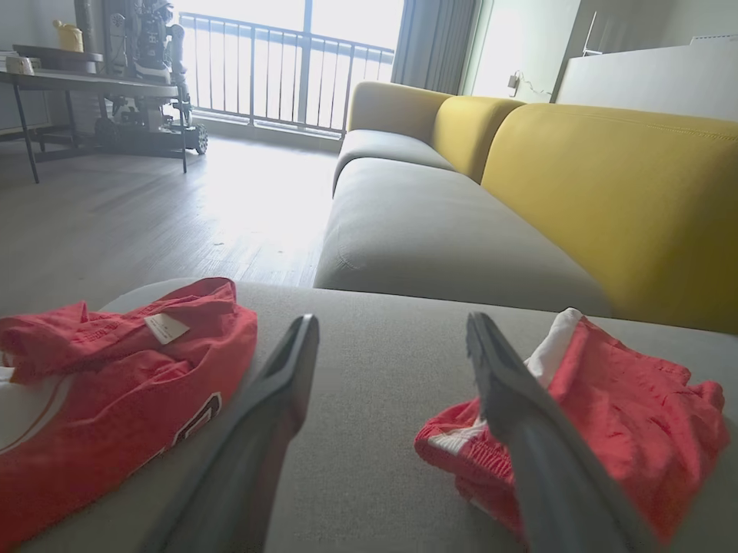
depth check: the point at 450,224 vs the point at 595,51, which is farther Answer: point at 595,51
Any idea how far the point at 111,82 is from the point at 141,30 (m)? Round it. Just the number. Answer: 0.6
Looking at this photo, what's the depth of the point at 354,74 (m)? Round it. Just the number. Answer: 3.1
How far do you reckon the point at 237,209 is from the point at 91,33 (m)? Round it. Just the number. Answer: 1.8
Does the camera see the point at 237,209 at a greater distance than the point at 141,30? True or false? Answer: false
For this image, determine the depth of the point at 91,33. Answer in m. Round it. Just the number. Answer: 2.3
